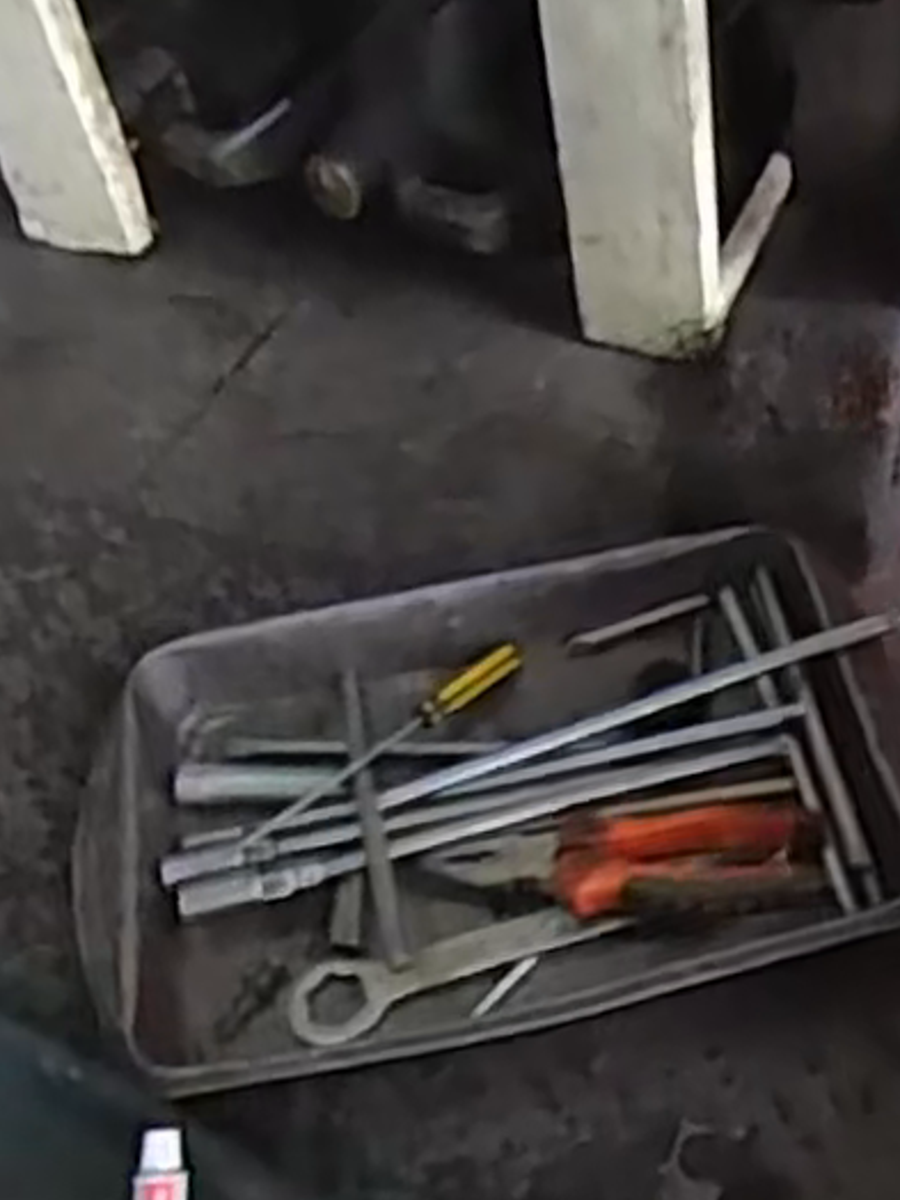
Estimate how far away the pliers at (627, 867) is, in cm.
67.6
